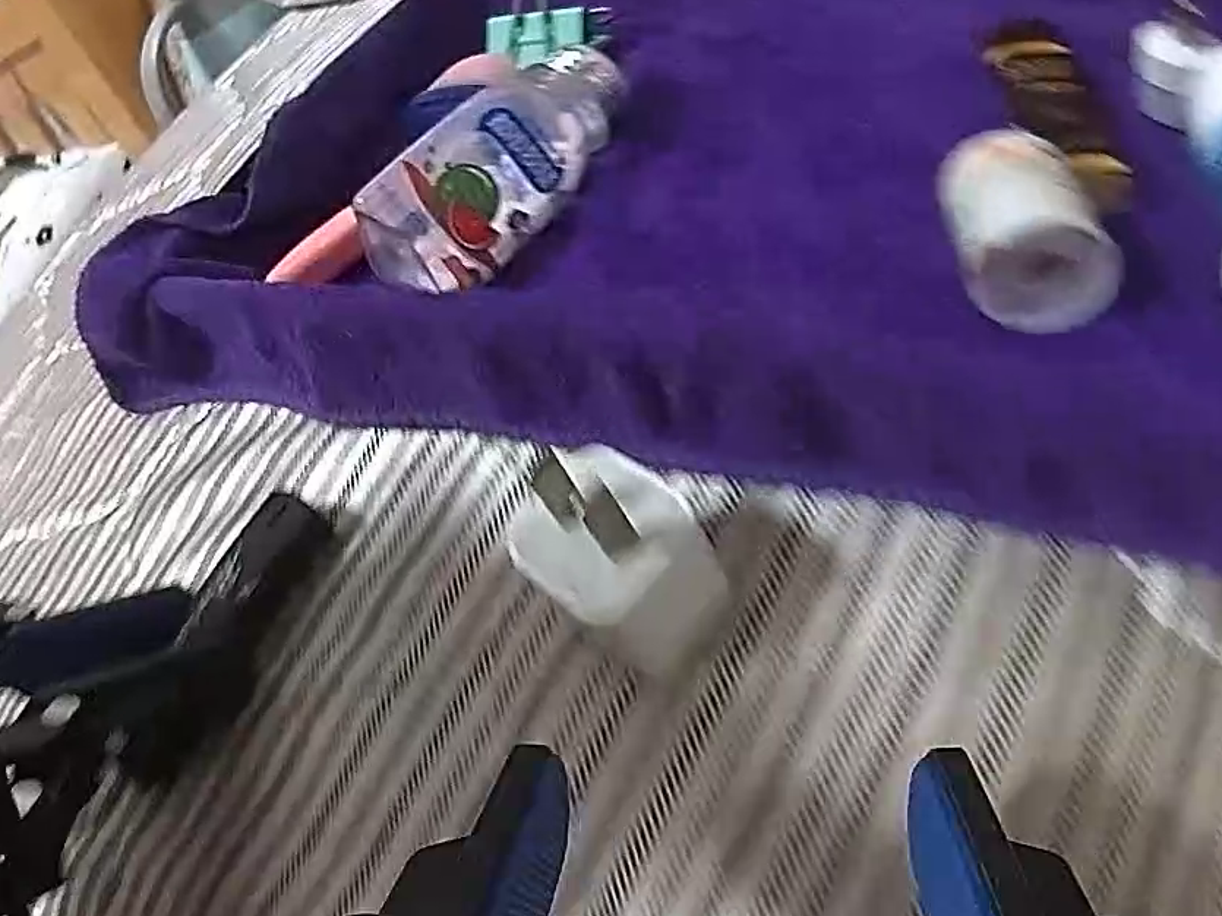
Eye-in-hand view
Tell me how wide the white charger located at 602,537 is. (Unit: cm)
2.6 centimetres.
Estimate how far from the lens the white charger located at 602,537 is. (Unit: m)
0.146 metres.
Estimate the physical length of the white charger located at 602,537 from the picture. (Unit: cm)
4.3 centimetres.
